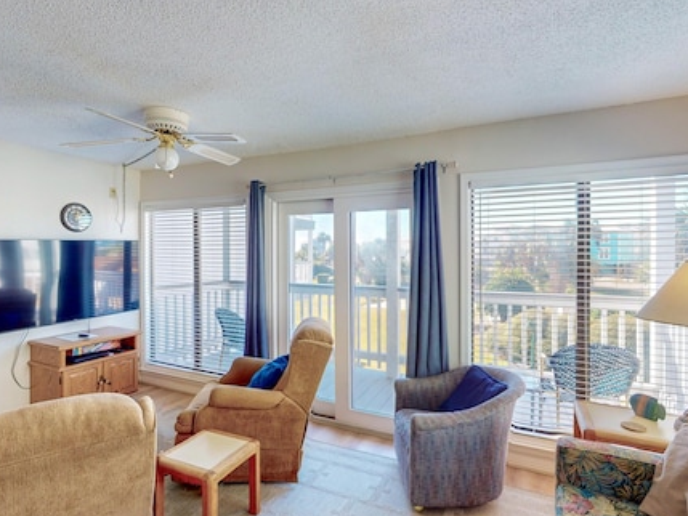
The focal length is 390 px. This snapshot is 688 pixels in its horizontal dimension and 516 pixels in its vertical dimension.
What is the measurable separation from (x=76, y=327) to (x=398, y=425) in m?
3.33

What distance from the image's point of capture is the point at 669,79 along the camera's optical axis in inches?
82.8

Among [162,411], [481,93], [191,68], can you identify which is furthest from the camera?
[162,411]

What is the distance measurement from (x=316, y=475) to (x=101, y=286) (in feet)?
9.23

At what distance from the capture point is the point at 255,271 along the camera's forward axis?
3562 mm

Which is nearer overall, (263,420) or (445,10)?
(445,10)

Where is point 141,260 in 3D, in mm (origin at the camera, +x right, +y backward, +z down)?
(-2292, -4373, 25)

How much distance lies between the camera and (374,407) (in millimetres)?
3347

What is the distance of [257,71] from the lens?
198 centimetres

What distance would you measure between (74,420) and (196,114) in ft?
6.57

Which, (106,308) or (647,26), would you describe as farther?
(106,308)

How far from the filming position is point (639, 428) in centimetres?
196

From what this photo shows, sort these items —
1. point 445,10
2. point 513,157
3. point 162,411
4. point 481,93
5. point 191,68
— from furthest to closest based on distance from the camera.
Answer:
point 162,411 → point 513,157 → point 481,93 → point 191,68 → point 445,10

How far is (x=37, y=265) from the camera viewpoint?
336 centimetres

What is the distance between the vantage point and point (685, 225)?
2386 millimetres

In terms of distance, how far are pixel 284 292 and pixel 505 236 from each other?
6.49 feet

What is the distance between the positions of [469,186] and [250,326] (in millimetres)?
2229

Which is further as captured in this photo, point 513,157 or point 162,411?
point 162,411

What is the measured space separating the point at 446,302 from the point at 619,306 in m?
1.08

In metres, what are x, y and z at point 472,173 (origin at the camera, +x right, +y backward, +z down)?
(0.94, -2.86, -0.62)

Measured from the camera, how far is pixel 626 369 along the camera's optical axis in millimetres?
2518

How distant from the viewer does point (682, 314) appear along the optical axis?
173cm

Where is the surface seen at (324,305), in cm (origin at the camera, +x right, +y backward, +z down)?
(-18, -356, 43)
